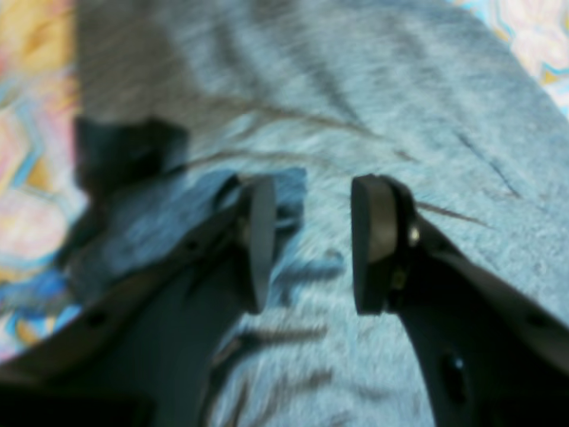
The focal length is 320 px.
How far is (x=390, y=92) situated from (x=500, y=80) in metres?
0.092

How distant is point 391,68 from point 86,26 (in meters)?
0.159

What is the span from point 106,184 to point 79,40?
0.215 feet

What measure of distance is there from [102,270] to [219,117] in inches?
3.73

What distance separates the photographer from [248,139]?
0.585 feet

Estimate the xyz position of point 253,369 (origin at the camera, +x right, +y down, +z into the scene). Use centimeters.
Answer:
(-1.7, 9.0, 18.8)

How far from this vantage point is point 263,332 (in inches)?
7.39

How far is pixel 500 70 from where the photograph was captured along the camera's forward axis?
21.2 centimetres

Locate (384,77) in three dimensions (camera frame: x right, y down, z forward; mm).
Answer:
(62, -84, 192)

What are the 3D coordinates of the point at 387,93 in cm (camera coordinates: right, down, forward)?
(6.5, -7.4, 19.4)

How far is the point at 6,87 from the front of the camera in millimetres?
154

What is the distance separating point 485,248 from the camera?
223 millimetres

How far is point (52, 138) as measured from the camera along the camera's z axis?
0.160m

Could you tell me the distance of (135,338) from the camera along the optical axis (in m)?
0.064

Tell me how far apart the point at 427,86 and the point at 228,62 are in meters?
0.125

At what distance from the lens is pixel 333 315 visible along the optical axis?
197 millimetres

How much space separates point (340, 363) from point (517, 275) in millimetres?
159

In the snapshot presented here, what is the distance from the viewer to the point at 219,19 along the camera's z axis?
169mm
